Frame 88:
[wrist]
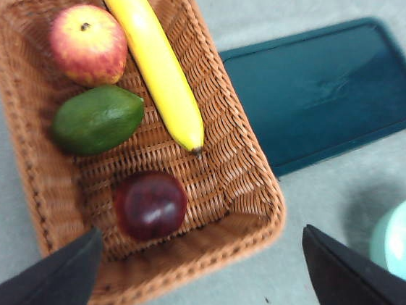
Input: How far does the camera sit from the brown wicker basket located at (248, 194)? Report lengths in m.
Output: 0.308
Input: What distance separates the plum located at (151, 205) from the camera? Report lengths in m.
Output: 0.261
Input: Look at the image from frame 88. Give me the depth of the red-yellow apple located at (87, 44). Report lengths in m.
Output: 0.286
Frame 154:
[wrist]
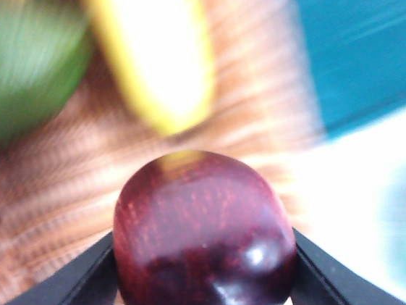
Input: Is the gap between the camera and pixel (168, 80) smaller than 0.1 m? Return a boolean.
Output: false
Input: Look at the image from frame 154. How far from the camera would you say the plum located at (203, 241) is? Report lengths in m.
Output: 0.094
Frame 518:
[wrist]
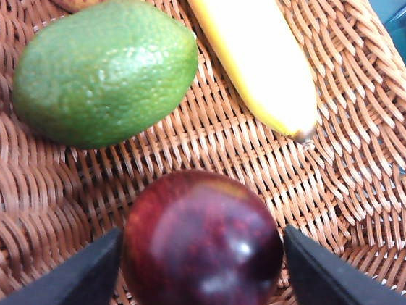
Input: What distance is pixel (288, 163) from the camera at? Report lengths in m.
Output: 0.191
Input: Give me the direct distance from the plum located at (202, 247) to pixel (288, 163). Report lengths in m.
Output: 0.100
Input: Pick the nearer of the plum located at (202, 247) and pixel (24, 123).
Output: plum located at (202, 247)
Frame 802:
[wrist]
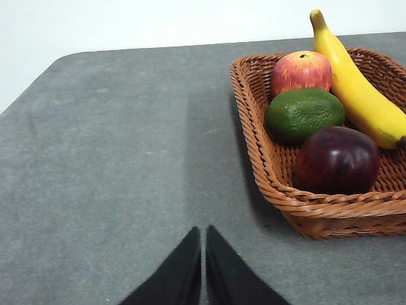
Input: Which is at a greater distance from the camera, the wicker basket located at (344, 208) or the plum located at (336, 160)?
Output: plum
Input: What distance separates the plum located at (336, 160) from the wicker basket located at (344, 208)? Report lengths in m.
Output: 0.053
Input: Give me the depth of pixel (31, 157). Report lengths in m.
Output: 0.373
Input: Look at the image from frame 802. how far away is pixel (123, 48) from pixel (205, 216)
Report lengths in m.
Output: 0.523
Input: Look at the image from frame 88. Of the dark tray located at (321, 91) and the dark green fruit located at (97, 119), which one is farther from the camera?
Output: dark tray
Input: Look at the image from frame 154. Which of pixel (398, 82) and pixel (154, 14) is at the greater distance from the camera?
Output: pixel (398, 82)
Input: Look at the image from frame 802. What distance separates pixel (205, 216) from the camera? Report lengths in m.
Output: 0.284
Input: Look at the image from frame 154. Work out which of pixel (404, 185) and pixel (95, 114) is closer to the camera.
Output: pixel (95, 114)
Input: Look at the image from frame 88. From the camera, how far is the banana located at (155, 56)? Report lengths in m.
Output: 0.319
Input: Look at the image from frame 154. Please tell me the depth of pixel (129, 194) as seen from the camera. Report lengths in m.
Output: 0.108
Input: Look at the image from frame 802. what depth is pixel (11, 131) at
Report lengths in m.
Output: 0.426
